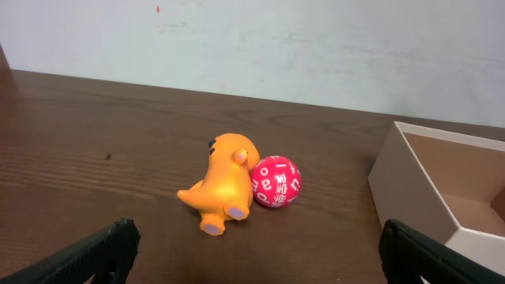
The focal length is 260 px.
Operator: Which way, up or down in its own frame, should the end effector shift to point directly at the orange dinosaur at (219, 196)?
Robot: down
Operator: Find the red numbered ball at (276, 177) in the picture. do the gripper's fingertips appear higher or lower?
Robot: lower
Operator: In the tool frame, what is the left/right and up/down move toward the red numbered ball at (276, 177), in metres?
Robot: right by 0.025 metres / down by 0.091 metres
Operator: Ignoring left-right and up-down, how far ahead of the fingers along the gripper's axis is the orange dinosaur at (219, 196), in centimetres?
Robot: 13.4 centimetres
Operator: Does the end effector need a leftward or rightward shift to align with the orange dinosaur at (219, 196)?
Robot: left
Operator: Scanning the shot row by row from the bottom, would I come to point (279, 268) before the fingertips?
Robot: yes
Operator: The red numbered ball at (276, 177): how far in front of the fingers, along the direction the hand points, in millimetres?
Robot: 174 millimetres
